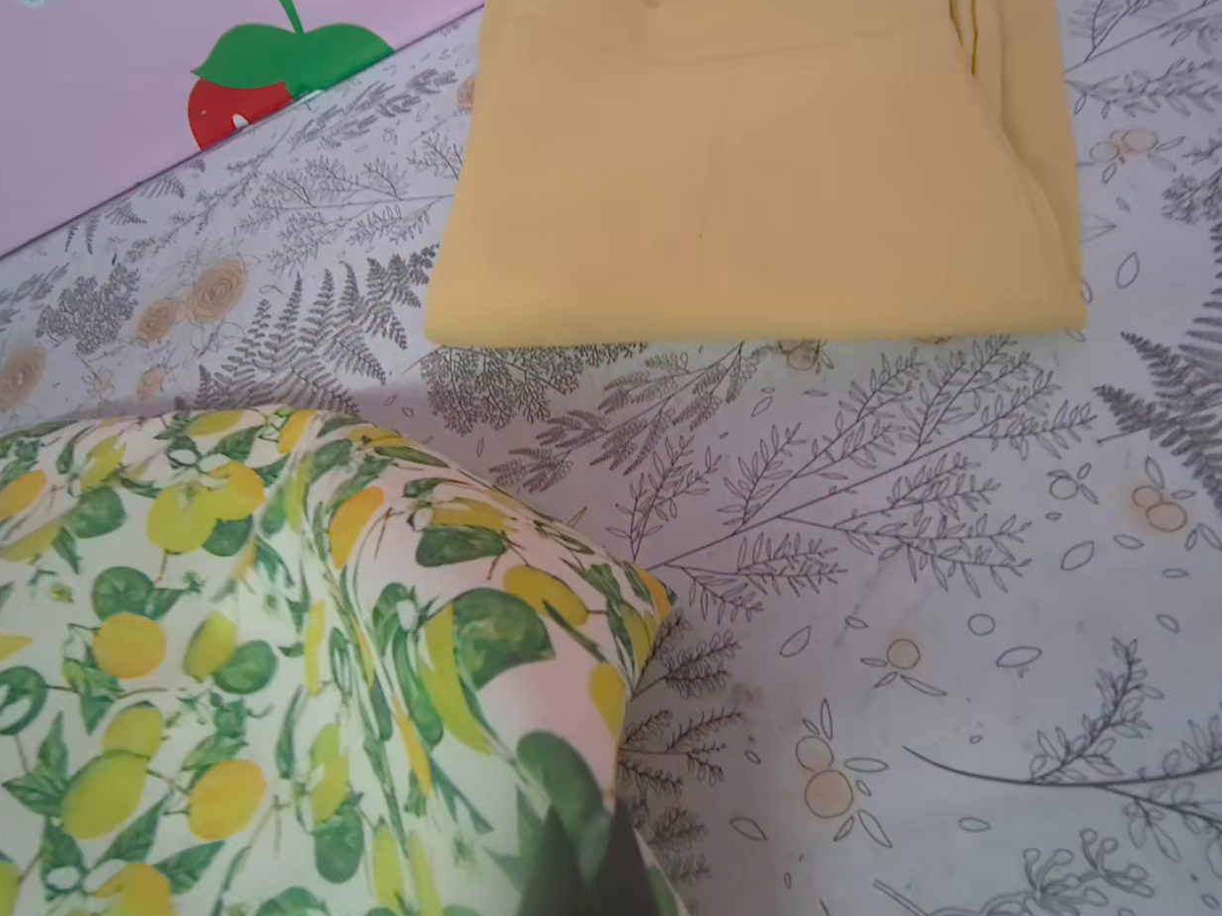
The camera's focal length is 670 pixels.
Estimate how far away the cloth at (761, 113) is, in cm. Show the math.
Physical size ≈ 22.9 cm
Endpoints: (473, 119), (1067, 108)
Apparent size = √((1067 − 473)² + (119 − 108)²) = 594 px
Depth = focal length × physical size ÷ apparent size = 670 × 22.9 ÷ 594 = 25.8 cm
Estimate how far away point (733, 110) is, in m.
0.26
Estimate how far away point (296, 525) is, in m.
0.24
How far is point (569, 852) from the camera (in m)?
0.08
